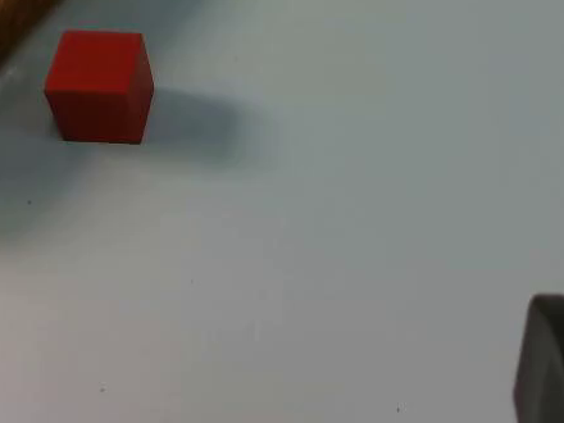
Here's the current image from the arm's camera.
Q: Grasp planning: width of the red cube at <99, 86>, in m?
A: Something like 0.069 metres.
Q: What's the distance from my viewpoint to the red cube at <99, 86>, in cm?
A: Approximately 45.1 centimetres.
